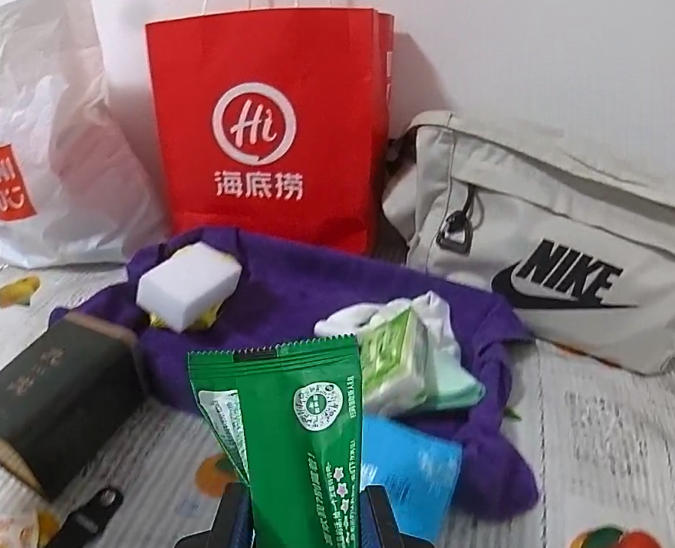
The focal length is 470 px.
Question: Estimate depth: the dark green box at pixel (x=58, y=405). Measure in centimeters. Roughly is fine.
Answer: About 25 cm.

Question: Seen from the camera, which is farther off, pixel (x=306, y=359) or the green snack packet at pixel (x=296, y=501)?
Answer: That's pixel (x=306, y=359).

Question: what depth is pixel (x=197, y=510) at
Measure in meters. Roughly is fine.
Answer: I'd say 0.25 m.

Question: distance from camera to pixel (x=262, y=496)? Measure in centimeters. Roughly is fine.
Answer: The camera is 11 cm from pixel (x=262, y=496).

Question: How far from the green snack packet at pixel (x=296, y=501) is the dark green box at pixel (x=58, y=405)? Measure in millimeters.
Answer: The distance is about 215 mm.

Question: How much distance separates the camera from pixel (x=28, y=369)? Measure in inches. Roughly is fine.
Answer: Approximately 11 in.

